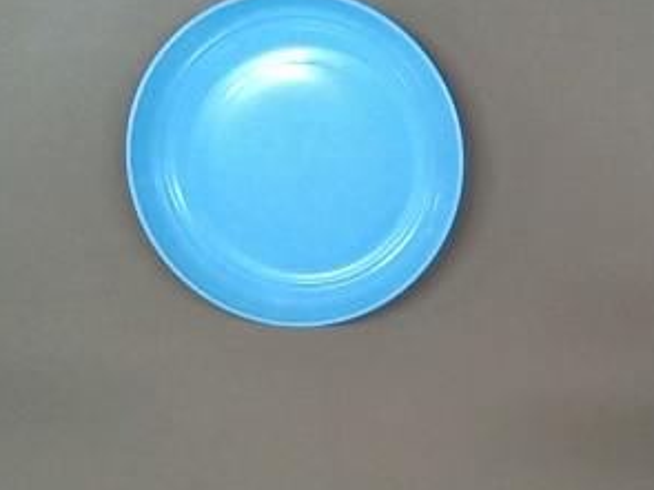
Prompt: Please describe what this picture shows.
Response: The picture shows a single round, glossy blue plate resting on a plain greyish-brown surface, with its top edge slightly cut off by the frame.

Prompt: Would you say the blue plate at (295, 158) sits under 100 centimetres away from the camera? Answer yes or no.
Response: yes

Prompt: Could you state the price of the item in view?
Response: The price cannot be determined from the photo.

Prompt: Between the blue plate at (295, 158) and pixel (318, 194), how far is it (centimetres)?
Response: approx 2.5 centimetres

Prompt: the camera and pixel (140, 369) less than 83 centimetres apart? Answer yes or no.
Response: yes

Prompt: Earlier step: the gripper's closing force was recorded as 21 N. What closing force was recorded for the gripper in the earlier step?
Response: 21 N

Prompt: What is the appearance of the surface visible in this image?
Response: The surface is plain and greyish-brown.

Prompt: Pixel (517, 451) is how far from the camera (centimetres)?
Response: It's roughly 54.8 centimetres from the lens.

